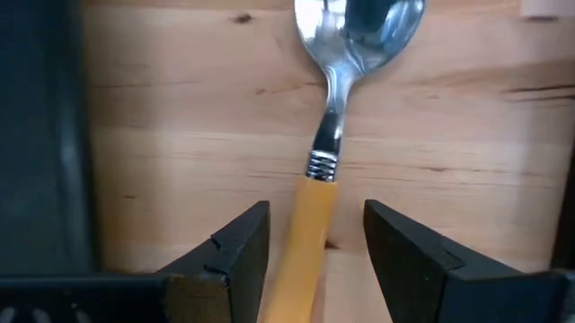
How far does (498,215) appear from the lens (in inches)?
4.45

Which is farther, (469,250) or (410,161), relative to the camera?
(410,161)

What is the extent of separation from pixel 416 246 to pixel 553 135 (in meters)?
0.08

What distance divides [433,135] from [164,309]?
10.4 cm

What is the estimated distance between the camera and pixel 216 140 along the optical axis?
0.367 ft

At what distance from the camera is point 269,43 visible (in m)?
0.10

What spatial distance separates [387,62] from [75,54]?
0.327 ft

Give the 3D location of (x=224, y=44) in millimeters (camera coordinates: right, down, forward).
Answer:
(-25, -43, 106)

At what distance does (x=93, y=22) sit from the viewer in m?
0.11

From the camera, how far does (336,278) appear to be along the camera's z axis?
0.393 ft

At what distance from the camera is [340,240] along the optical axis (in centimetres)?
11.7

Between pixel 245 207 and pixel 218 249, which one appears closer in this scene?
pixel 218 249

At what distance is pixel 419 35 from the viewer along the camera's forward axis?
0.337ft

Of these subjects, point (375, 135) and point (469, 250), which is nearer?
point (469, 250)

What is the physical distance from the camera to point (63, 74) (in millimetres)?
89

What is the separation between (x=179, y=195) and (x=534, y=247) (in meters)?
0.14

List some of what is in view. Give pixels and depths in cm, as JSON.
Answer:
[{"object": "spoon", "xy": [337, 117], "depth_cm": 10.4}]

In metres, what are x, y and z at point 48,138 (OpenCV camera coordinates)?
(-0.094, -0.009, 0.110)
